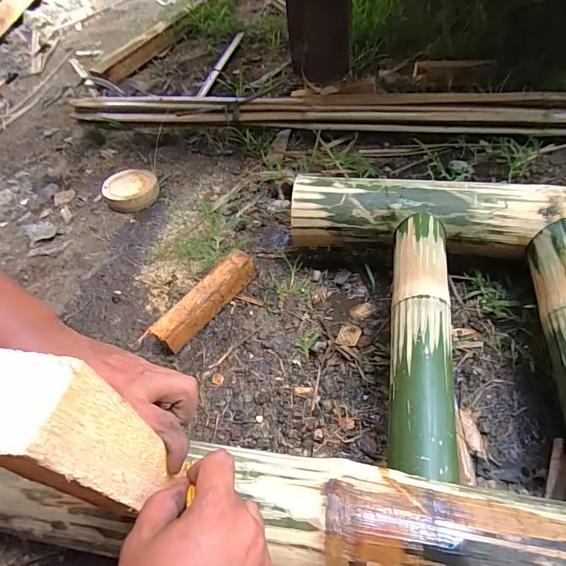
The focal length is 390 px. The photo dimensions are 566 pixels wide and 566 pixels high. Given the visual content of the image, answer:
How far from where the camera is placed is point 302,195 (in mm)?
552

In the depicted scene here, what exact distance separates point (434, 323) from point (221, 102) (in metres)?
0.682

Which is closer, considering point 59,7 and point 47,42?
point 47,42

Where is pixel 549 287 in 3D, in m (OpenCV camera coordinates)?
(0.316, 0.007, 0.443)

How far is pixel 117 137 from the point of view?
0.957 metres

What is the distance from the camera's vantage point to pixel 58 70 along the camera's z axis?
4.181 ft

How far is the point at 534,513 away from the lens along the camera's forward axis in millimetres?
280

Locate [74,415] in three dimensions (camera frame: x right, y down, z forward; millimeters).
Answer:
(-92, 59, 173)

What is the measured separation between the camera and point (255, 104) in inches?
33.36

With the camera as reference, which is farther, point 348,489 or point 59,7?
point 59,7

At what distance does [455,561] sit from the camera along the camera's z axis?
262 mm

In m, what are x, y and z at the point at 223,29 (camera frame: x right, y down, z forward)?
(-0.187, -0.806, 1.301)

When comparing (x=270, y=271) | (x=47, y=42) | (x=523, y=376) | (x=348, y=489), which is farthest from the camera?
(x=47, y=42)

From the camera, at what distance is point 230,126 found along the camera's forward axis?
0.871 m

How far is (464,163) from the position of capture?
2.512 feet

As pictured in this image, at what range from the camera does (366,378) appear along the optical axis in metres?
0.498

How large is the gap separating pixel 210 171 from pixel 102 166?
0.257m

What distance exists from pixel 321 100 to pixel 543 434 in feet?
2.365

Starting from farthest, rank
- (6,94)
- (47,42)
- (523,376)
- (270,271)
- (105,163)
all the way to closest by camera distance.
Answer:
1. (47,42)
2. (6,94)
3. (105,163)
4. (270,271)
5. (523,376)

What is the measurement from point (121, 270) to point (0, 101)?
2.819ft

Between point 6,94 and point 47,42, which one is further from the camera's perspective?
point 47,42

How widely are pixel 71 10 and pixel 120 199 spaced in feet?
4.095

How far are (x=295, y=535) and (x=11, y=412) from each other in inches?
8.68
